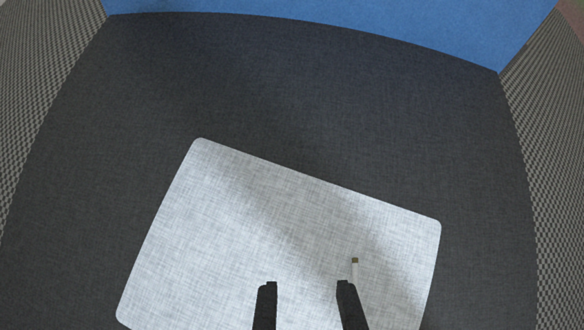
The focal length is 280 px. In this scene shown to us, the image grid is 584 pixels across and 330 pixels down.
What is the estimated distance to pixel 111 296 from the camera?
374 millimetres

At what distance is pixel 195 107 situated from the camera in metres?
0.531

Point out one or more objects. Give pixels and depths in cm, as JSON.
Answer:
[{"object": "pen", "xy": [355, 273], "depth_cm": 41.8}]

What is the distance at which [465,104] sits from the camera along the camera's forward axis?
599mm

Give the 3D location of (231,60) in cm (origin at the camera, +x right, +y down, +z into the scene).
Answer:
(-13.4, -23.0, 58.7)

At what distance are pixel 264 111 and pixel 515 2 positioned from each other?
26.23 inches

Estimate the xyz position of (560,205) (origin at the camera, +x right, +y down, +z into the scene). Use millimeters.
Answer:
(1939, 295, 1378)

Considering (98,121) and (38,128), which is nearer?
(98,121)

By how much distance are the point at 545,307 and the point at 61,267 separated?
2216 mm

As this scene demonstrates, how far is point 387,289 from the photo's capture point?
41.9 cm

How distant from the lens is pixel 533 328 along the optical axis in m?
0.384

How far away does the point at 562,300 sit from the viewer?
1102 mm

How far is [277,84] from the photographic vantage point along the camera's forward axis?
568mm

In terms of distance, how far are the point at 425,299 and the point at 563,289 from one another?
1.833 meters

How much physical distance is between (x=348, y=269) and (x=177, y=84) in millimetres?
490

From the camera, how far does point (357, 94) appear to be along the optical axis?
57.4cm

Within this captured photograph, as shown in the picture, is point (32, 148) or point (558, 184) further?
point (558, 184)

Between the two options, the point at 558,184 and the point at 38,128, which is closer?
the point at 38,128
